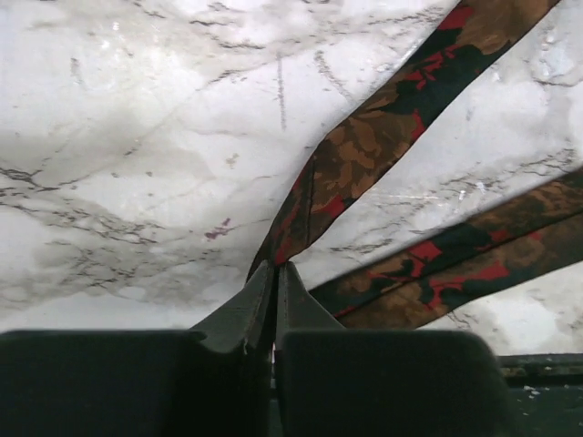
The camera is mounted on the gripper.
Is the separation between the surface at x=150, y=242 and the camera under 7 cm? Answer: No.
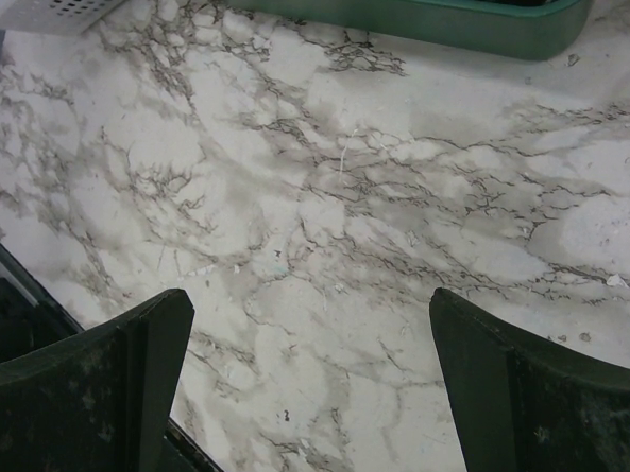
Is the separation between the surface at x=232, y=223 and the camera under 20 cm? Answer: No.
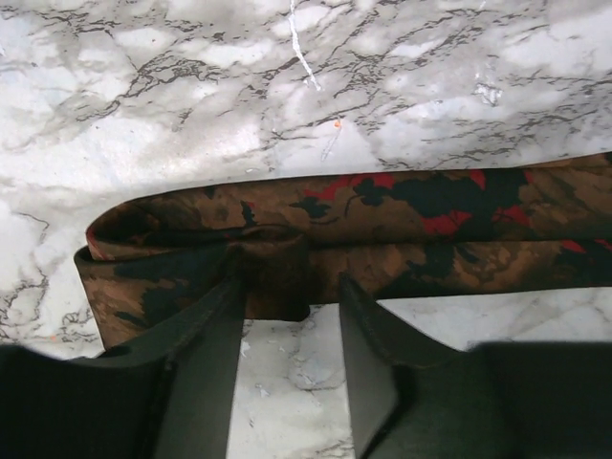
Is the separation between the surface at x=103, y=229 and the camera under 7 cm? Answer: No.
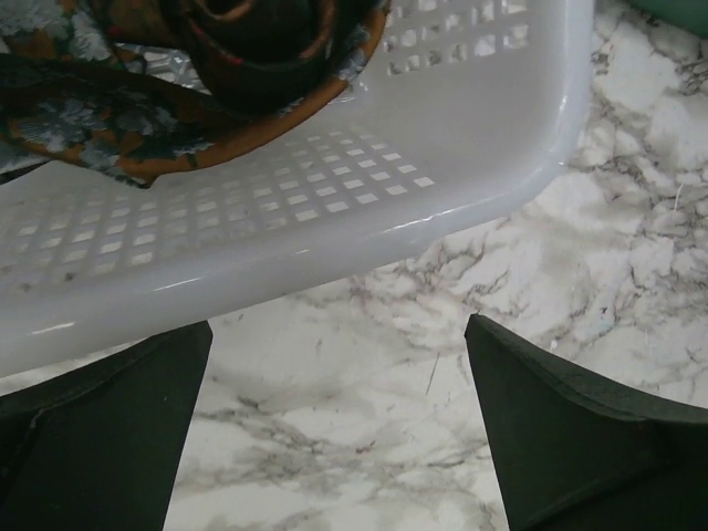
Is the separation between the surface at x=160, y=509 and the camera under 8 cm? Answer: No.
